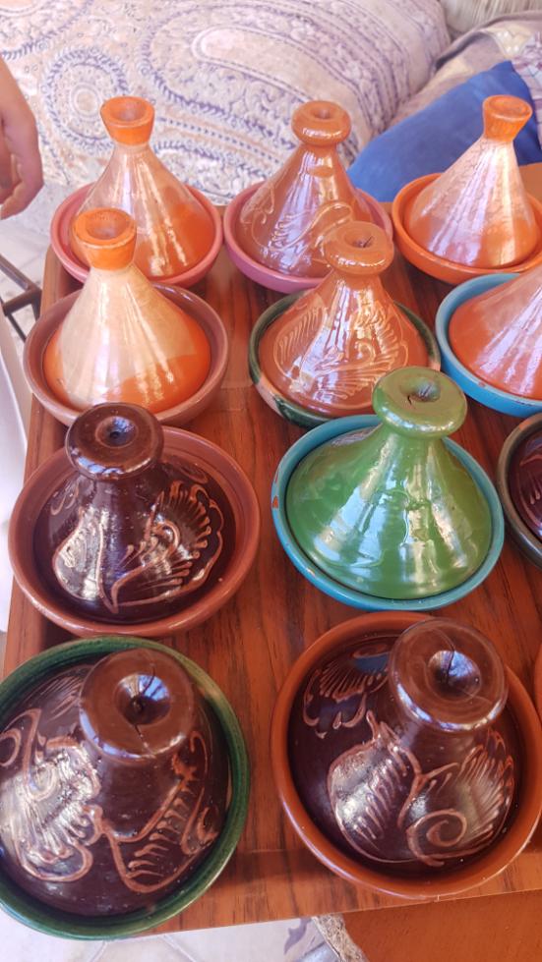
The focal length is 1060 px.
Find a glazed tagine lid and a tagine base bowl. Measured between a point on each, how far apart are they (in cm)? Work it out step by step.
Glazed tagine lid: pixel (408, 749), depth ≈ 35.3 cm
Tagine base bowl: pixel (190, 608), depth ≈ 41.8 cm
Gap in the image plane ≈ 8.7 cm
Depth gap = 41.8 - 35.3 = 6.5 cm
Straight-line distance = √(gap in the image plane² + depth gap²) = √(8.7² + 6.5²) = 10.9 cm
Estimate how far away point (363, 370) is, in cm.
48.3
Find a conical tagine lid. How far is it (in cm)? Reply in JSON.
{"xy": [394, 495], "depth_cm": 42.3}
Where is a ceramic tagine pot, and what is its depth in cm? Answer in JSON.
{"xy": [132, 526], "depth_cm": 40.8}
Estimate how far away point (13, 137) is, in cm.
57.1
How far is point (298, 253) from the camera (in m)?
0.534
